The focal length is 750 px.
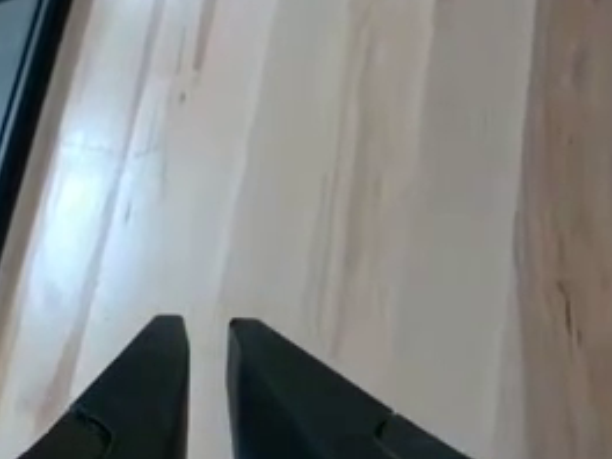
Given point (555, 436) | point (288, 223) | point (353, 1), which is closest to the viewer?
point (555, 436)

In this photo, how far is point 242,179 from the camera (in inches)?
15.00

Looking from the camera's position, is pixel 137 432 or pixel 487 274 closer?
pixel 137 432

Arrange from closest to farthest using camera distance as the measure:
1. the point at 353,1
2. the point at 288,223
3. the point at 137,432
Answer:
the point at 137,432 → the point at 288,223 → the point at 353,1

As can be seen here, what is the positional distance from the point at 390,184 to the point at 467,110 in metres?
0.043

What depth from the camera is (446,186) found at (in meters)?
0.326

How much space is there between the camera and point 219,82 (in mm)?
414

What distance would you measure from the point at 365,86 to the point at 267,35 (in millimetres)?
75

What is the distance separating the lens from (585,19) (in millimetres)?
321

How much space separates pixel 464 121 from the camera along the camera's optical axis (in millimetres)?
332

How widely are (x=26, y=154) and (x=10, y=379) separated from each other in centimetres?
15.5

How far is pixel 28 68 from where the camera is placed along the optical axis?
49.1 centimetres

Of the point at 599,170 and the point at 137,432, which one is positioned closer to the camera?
the point at 137,432

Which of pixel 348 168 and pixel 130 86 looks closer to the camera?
pixel 348 168

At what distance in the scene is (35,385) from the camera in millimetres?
404

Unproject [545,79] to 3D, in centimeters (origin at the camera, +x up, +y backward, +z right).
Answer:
(5.9, -32.2, 9.2)

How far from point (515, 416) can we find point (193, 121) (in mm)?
225

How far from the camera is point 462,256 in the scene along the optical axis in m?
0.312

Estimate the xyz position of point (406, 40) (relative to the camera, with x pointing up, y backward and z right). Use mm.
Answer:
(87, -361, 44)

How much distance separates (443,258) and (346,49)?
12.1cm

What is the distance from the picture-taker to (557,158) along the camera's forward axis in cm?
30.7

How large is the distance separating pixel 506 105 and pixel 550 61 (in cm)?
2.3

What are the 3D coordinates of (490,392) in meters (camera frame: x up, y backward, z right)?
(-0.059, -0.288, 0.064)
